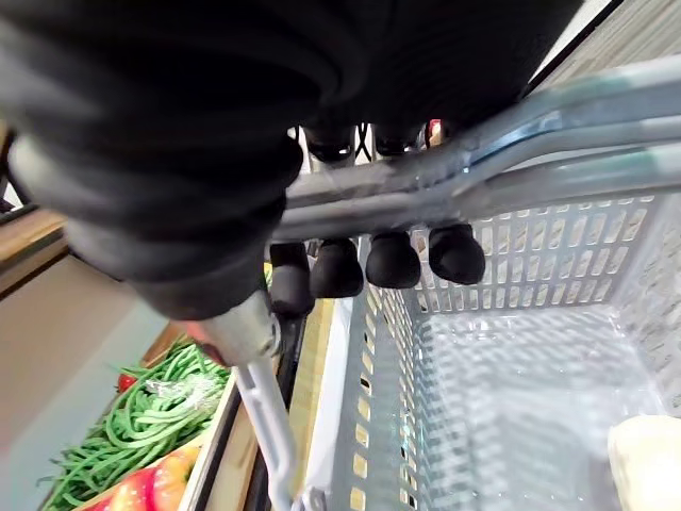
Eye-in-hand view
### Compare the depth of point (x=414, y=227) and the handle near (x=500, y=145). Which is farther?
point (x=414, y=227)

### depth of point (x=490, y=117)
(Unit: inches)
3.3 in

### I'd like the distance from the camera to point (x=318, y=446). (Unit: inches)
6.5 in

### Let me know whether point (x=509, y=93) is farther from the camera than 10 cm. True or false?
false

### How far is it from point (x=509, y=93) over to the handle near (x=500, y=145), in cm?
1.2 cm

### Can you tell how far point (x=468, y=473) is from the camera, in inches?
10.6 in

